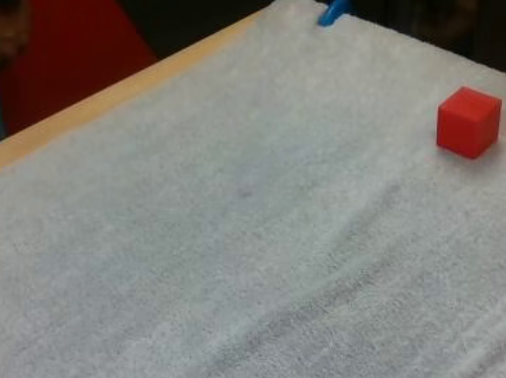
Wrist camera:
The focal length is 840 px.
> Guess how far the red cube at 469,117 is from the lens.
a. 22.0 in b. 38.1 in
a.
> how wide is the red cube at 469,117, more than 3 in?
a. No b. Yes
a.
